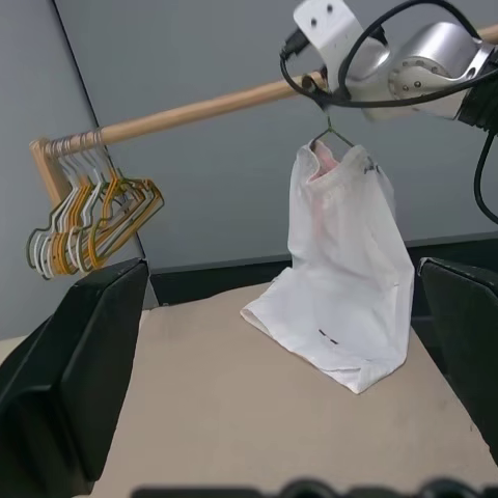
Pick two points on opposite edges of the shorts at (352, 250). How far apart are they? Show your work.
Real size ≈ 26.5 cm
Edges: (312, 365), (381, 171)
Apparent size = √((381 − 312)² + (365 − 171)²) = 206 px
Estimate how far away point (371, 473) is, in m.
0.332
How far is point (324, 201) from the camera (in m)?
0.593
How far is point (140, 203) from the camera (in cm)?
80.1
